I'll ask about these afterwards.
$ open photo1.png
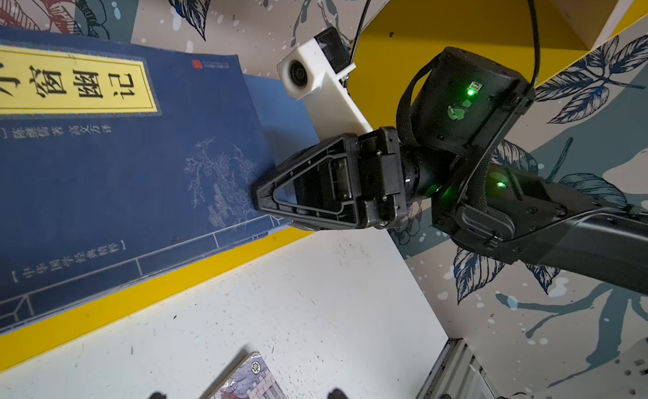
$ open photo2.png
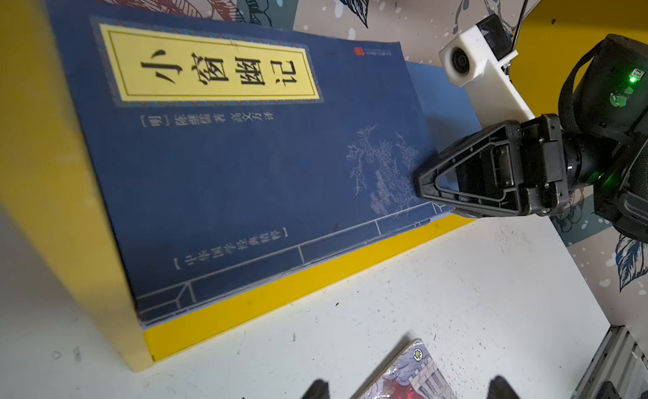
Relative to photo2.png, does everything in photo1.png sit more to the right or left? left
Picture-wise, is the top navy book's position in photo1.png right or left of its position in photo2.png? left
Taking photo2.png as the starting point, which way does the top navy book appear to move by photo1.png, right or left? left
